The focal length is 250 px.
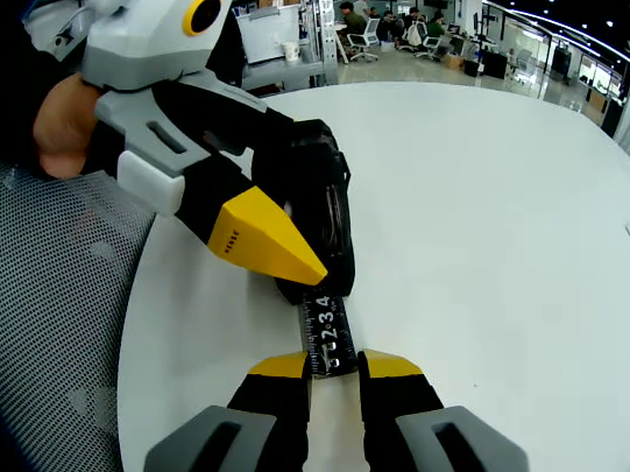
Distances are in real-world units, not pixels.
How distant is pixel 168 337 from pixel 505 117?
21.06 inches

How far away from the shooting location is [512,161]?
214 millimetres

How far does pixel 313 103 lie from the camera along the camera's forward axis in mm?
355

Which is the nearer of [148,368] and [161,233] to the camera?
[148,368]

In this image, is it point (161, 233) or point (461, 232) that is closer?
point (461, 232)

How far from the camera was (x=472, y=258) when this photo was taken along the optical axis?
148mm

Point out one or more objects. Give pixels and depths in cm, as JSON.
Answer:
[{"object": "blade", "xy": [327, 328], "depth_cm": 11.9}, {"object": "case", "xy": [321, 212], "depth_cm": 11.5}]

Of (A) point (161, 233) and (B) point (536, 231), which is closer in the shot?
(B) point (536, 231)

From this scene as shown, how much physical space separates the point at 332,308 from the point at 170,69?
0.163 meters

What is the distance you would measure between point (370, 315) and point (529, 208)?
18.7 centimetres

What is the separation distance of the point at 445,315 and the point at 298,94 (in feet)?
1.374

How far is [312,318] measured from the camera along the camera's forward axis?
0.410ft

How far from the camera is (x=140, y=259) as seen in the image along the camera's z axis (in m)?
0.211

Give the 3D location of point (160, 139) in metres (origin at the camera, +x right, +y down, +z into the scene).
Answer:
(-0.067, -0.041, 0.085)

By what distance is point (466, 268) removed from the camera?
0.144 m

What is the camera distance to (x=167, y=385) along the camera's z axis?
0.118 meters

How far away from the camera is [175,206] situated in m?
0.087

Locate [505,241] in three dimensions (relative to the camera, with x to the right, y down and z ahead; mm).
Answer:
(148, 5, 150)
